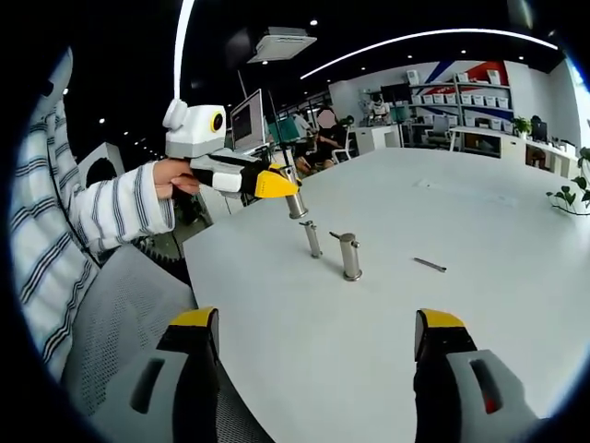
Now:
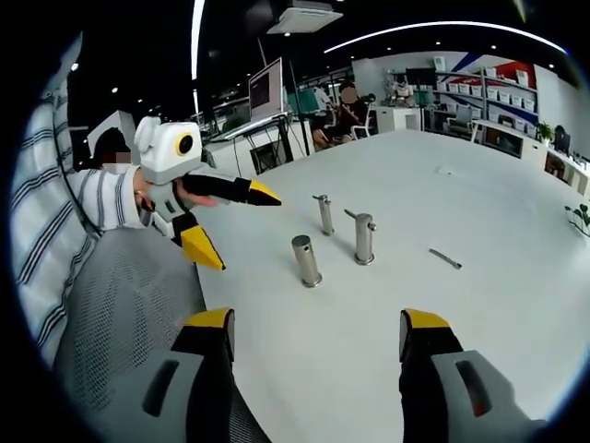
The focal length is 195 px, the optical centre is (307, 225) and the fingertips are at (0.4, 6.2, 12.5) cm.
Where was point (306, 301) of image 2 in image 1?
[297, 317]
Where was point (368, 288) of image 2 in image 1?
[357, 301]
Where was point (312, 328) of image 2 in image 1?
[305, 341]
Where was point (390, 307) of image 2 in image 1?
[380, 317]
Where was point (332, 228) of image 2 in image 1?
[320, 251]
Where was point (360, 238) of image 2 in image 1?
[346, 256]
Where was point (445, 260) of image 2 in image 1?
[430, 266]
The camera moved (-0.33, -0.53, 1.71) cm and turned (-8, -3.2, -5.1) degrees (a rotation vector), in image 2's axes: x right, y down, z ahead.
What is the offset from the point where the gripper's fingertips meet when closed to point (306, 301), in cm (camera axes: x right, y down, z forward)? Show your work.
Same point in image 1: (297, 317)
Lens distortion: too large to triangulate
Estimated depth ≈ 21.1 cm
Right of the camera ≈ -0.1 cm
Down from the camera ≈ 8.6 cm
From the fingertips = (right, down, depth) − fingertips = (-0.1, 8.6, 21.1) − (0.4, 6.2, 12.5) = (-0.5, 2.4, 8.6) cm
Between the fingers? no
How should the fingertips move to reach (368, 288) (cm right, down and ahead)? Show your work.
Same point in image 1: (357, 301)
Lens distortion: too large to triangulate
Estimated depth ≈ 20.8 cm
Right of the camera ≈ 7.0 cm
Down from the camera ≈ 7.2 cm
From the fingertips = (right, down, depth) − fingertips = (7.0, 7.2, 20.8) − (0.4, 6.2, 12.5) = (6.6, 1.0, 8.3) cm
Between the fingers? no
